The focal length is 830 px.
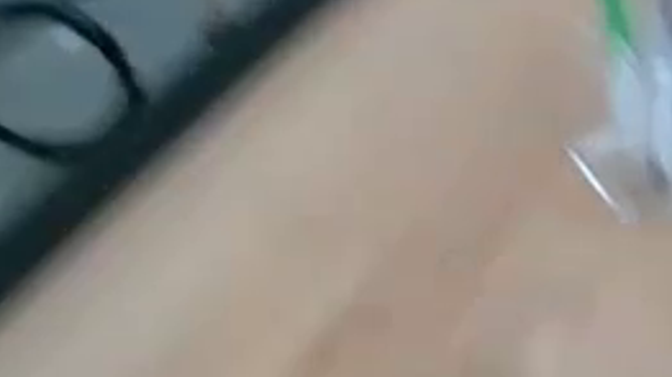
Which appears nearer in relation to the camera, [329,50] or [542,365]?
[542,365]

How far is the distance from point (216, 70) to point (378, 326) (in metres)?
0.158

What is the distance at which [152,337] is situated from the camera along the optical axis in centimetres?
34.2

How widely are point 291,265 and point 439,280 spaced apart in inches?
2.47

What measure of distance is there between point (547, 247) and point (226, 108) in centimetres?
16.9

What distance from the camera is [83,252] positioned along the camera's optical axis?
0.372 m

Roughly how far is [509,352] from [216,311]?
0.118 metres

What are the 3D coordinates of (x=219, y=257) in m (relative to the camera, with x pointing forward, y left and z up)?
(0.366, 0.047, -0.030)

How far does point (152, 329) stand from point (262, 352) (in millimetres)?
44

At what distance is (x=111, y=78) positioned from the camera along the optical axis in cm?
173.6

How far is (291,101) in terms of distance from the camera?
1.402ft

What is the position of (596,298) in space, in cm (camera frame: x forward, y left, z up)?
(33.8, -11.0, -4.6)

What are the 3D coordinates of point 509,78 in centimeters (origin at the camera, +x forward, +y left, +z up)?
(43.2, -9.0, 5.7)

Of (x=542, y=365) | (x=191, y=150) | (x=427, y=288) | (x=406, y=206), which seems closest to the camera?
(x=542, y=365)

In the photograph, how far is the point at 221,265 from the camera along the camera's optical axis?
36.4 centimetres

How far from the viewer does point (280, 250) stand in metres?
0.367

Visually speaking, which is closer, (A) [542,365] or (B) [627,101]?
(A) [542,365]

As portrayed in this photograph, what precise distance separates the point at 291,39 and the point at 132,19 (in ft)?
4.823

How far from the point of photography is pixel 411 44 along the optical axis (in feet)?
1.484

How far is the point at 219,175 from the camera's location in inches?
15.63

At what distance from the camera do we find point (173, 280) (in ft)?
1.181

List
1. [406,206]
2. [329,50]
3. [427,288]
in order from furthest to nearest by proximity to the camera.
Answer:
[329,50] > [406,206] > [427,288]

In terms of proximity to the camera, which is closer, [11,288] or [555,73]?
[11,288]
